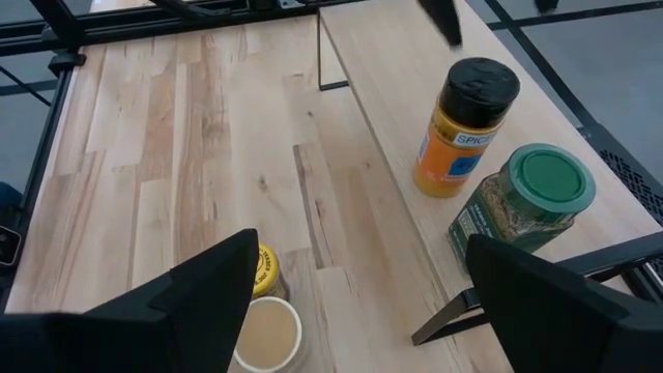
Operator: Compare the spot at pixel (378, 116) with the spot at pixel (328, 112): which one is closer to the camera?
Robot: the spot at pixel (378, 116)
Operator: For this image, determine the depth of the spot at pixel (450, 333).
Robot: about 37.0 cm
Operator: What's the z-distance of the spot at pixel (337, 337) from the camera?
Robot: about 37.0 cm
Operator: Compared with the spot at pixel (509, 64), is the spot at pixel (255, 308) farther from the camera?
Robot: nope
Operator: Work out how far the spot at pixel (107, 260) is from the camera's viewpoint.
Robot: about 41.8 cm
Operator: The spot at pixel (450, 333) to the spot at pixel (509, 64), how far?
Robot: about 31.3 cm
